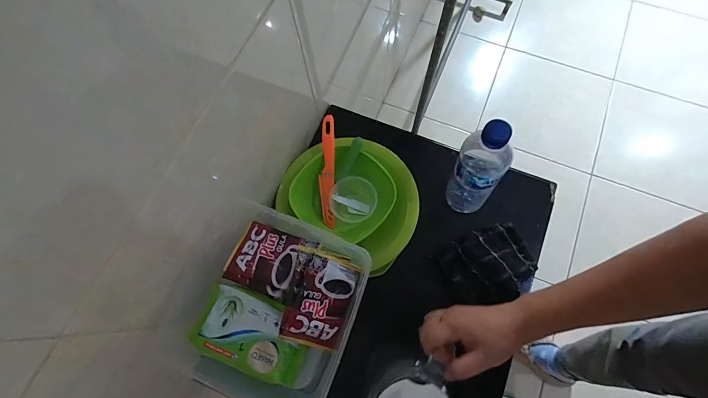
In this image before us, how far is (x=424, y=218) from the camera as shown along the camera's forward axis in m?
0.671

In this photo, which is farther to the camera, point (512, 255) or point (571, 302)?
point (512, 255)

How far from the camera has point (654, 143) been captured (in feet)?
4.082

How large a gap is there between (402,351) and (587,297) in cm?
28.3

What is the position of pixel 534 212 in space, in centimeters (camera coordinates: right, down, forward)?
(31.5, 2.4, 60.0)

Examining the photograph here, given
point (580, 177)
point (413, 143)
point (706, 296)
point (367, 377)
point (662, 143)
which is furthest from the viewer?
point (662, 143)

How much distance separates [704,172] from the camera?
4.017ft

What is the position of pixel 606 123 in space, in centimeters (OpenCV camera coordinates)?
(92.2, -27.4, 125.5)

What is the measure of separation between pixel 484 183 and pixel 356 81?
842mm

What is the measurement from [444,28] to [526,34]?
3.559ft

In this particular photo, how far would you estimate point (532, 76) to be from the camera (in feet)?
4.050

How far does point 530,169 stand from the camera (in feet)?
3.741

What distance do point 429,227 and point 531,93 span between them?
871mm

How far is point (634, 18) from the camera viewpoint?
1.293 m

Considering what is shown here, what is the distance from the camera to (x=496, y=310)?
383 millimetres

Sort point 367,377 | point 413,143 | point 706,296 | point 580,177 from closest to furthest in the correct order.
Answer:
point 706,296, point 367,377, point 413,143, point 580,177

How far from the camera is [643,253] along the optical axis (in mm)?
317

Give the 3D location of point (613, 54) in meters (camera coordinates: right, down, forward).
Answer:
(1.067, -0.592, 1.412)

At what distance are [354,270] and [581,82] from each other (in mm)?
1232

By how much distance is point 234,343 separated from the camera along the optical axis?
15.64 inches

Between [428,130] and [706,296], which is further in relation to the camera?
[428,130]

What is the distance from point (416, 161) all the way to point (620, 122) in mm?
1045

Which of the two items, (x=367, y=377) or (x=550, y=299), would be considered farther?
(x=367, y=377)
